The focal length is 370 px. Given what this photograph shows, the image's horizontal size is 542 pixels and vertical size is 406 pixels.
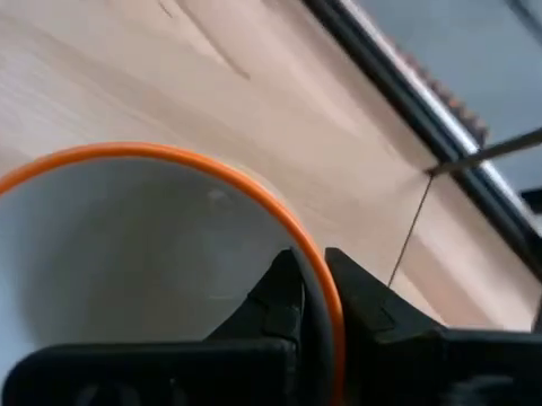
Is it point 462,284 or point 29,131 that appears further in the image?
point 462,284

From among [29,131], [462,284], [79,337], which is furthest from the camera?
[462,284]

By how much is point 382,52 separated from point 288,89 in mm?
92

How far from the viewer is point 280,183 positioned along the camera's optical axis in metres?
0.27

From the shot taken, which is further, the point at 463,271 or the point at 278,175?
the point at 463,271

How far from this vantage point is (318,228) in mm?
268

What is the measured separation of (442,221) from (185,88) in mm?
244

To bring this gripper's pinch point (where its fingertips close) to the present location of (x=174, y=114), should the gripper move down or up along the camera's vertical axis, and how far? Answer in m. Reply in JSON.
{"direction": "up", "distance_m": 0.083}

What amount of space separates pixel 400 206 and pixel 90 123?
241mm

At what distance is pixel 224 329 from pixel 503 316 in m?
0.35

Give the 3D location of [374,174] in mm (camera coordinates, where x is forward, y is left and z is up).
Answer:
(284, -80, 22)

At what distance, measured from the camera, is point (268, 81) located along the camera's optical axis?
324mm

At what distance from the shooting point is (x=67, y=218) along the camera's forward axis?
0.321ft

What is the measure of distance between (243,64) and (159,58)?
81 mm

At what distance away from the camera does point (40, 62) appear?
10.02 inches

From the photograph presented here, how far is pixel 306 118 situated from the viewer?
27.7cm

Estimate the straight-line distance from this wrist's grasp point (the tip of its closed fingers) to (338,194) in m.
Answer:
0.17

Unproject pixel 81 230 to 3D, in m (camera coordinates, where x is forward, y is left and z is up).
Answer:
(0.103, 0.053, -0.008)

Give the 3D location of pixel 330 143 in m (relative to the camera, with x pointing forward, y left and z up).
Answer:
(0.278, -0.045, 0.045)

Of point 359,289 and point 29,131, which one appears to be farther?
point 29,131

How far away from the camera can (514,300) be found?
329mm

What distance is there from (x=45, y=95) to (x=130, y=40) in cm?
7.0

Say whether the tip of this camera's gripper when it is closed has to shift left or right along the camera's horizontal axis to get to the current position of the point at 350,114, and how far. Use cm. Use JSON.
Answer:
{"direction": "right", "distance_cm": 5.9}

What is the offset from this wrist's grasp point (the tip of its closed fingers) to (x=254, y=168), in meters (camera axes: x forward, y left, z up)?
(0.158, 0.023, 0.044)

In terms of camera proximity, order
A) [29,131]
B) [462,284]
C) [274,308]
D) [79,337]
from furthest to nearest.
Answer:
[462,284]
[29,131]
[79,337]
[274,308]

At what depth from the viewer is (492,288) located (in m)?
0.33

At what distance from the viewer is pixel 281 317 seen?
66 millimetres
